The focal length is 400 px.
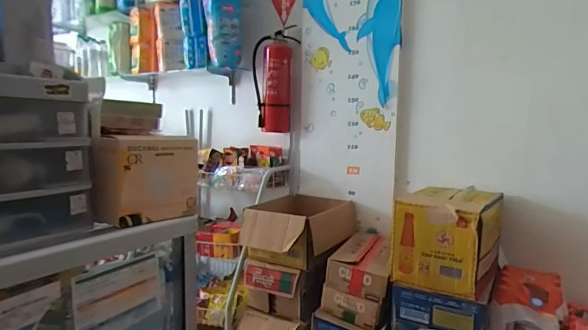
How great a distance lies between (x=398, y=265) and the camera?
1.259 m

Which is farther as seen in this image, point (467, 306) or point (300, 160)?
point (300, 160)

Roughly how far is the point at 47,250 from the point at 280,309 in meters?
1.092

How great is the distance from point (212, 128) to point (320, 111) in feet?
2.336

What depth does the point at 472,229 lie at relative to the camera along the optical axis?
1.131 metres

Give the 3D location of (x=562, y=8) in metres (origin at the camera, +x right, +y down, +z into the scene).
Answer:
(0.913, -0.532, 1.365)

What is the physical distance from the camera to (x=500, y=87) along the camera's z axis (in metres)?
1.468

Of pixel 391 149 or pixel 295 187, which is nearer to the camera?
pixel 391 149

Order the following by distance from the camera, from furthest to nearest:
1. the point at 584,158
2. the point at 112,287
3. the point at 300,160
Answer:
the point at 300,160 → the point at 584,158 → the point at 112,287

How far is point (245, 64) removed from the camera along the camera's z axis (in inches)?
81.71

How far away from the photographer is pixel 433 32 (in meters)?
1.544

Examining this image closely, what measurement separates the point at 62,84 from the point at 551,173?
1.513 m

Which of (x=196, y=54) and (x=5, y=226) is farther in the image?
(x=196, y=54)

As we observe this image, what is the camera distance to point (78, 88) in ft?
1.671

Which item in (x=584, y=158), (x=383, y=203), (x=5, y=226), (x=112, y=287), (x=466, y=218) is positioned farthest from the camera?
(x=383, y=203)

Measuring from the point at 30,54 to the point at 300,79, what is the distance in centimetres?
138.5

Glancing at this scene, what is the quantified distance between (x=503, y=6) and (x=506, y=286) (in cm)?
97.9

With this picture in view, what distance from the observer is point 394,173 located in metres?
1.622

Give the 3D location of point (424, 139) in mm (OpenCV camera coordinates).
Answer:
(516, -102, 1580)

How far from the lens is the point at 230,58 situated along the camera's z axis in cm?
185.4

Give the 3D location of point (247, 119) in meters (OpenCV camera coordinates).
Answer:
(-0.248, -0.239, 2.125)

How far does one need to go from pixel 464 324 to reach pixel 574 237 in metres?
0.586

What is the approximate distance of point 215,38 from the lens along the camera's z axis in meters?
1.870
